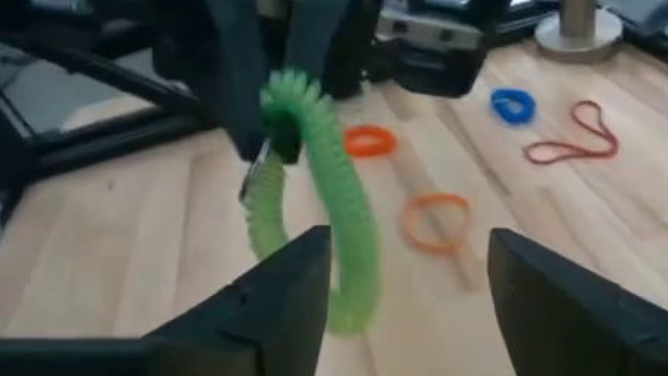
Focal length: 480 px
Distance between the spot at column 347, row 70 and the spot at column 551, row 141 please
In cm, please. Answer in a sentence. Measured point to point, the spot at column 347, row 70 and the spot at column 551, row 141 are 32.3 centimetres apart.
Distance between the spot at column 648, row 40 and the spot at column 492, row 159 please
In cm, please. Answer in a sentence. Measured point to point, the spot at column 648, row 40 and the spot at column 492, row 159 are 25.5 centimetres apart.
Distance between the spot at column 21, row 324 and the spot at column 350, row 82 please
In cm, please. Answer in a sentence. Measured point to point, the spot at column 21, row 324 and the spot at column 350, row 82 are 37.8 centimetres apart.
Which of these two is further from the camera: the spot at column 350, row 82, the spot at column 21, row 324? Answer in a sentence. Of the spot at column 350, row 82 and the spot at column 21, row 324, the more remote from the camera is the spot at column 21, row 324.
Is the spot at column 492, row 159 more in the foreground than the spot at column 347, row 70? No.
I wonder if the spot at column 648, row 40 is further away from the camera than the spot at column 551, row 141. Yes.
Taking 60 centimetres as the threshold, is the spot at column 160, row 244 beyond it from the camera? No.
